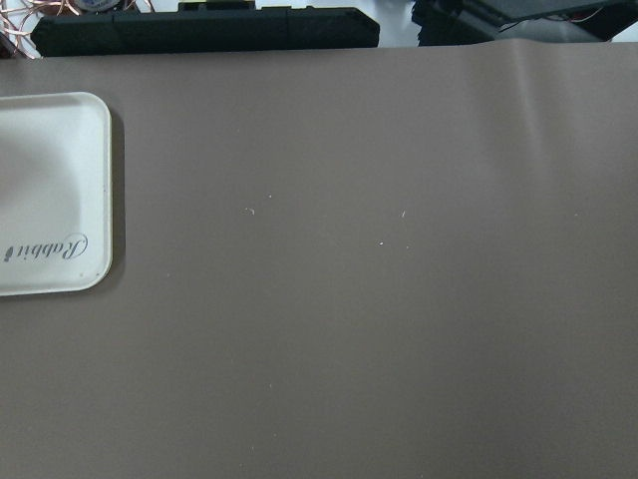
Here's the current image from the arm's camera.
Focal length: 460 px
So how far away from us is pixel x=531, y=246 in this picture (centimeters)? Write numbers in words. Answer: forty-six centimetres
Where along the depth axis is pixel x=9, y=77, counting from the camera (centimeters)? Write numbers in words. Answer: fifty centimetres
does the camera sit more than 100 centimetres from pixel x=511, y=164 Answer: no
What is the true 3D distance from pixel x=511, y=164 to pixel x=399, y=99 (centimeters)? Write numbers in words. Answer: thirteen centimetres
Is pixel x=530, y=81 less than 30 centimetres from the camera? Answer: no
